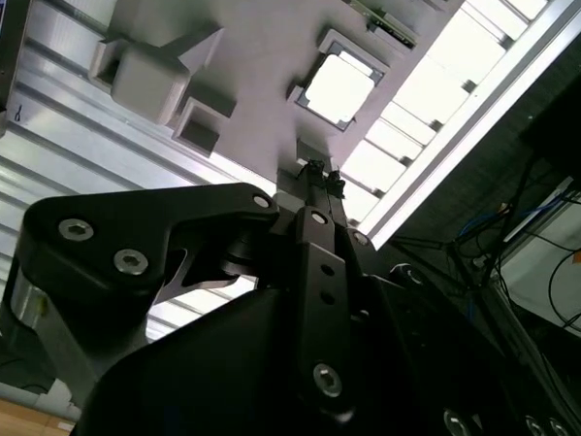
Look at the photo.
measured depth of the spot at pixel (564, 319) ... 57.7 inches.
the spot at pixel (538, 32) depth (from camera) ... 11.5 inches.
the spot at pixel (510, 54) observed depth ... 11.9 inches.
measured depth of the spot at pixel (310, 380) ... 2.5 inches.
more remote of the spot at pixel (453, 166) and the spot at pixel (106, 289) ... The spot at pixel (453, 166).
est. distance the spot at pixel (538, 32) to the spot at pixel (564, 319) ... 60.9 inches.
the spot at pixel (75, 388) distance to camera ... 2.8 inches.
